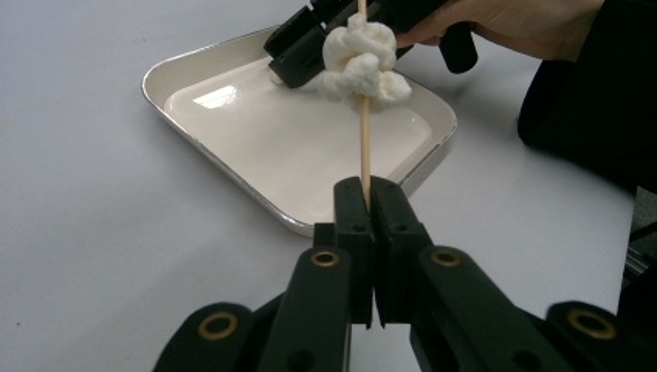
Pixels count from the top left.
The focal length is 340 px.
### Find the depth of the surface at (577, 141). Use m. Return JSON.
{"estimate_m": 0.228}

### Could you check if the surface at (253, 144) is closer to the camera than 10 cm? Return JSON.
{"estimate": false}

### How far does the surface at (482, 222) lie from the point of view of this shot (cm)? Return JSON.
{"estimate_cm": 18.9}

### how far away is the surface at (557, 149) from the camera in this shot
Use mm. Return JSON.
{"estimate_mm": 244}

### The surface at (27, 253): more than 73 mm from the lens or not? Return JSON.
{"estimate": true}

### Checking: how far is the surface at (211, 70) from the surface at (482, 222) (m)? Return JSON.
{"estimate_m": 0.192}

